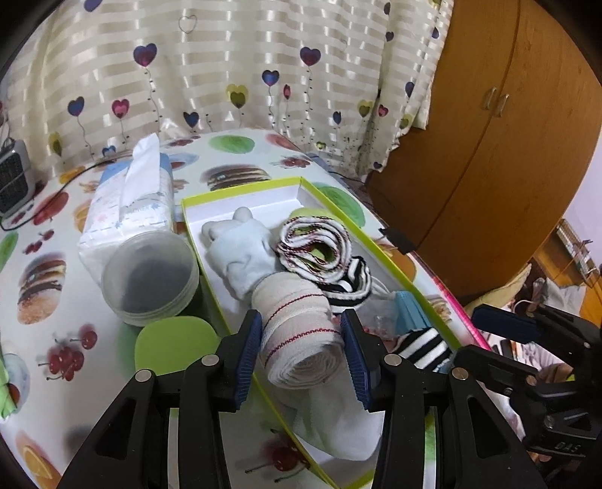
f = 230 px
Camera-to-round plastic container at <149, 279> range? about 4.7 inches
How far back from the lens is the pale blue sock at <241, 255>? about 6.6 inches
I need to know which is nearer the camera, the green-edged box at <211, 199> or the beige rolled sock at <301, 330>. the beige rolled sock
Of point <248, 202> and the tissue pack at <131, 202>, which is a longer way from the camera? point <248, 202>
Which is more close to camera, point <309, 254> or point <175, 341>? point <175, 341>
